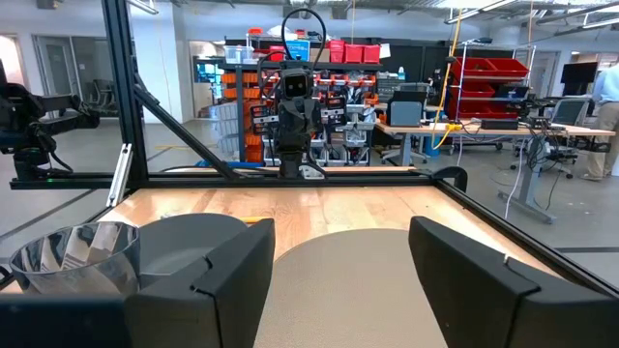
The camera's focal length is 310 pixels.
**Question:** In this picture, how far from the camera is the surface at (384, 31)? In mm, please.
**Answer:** Maybe 4849 mm.

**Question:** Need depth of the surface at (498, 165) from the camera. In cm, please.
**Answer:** I'd estimate 408.3 cm.

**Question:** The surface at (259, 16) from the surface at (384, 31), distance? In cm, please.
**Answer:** Around 199.7 cm.

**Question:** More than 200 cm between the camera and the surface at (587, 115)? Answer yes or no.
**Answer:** Yes

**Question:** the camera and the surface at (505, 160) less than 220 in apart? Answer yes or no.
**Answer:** Yes

